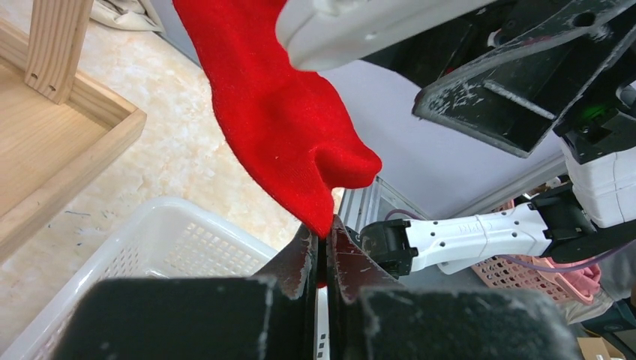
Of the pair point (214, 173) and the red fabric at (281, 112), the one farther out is point (214, 173).
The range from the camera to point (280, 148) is 11.5 centimeters.
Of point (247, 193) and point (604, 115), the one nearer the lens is point (604, 115).
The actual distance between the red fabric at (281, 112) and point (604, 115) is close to 26.5 centimeters.
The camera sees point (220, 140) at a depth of 57.2 centimeters.
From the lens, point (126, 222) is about 30.3 centimeters away.
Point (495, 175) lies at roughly 73.7 centimeters from the camera.
